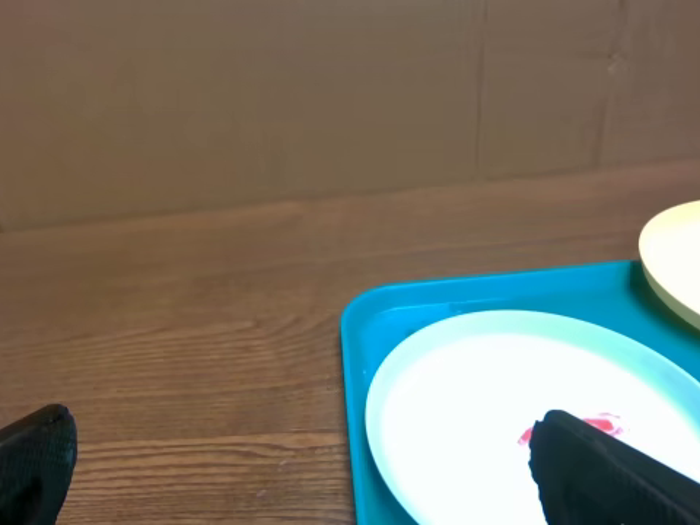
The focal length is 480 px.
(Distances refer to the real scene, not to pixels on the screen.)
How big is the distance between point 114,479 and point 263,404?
0.101 metres

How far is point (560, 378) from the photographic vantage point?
12.35 inches

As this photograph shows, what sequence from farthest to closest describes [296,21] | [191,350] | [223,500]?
[296,21], [191,350], [223,500]

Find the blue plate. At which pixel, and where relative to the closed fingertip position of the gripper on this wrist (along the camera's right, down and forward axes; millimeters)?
[495, 387], offset (102, 46, 218)

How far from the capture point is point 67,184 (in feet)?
1.963

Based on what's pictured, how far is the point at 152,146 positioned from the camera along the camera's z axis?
1.906 feet

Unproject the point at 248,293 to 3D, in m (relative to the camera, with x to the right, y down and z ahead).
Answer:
(-0.095, 0.029, 0.436)

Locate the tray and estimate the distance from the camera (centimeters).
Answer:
[422,298], 39.5 centimeters

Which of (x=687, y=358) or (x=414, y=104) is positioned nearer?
(x=687, y=358)

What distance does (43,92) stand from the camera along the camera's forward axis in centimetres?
54.1

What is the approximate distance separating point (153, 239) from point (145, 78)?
0.632 feet

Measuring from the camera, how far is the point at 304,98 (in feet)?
1.845

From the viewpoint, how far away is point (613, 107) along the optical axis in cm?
58.7

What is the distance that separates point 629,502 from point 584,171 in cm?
60.6

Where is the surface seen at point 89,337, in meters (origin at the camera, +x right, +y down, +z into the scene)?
(-0.230, 0.066, 0.397)

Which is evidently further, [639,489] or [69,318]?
[69,318]

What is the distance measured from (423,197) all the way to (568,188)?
0.530ft

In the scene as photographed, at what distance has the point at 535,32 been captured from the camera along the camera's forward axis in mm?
542

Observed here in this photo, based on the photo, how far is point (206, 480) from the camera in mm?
270
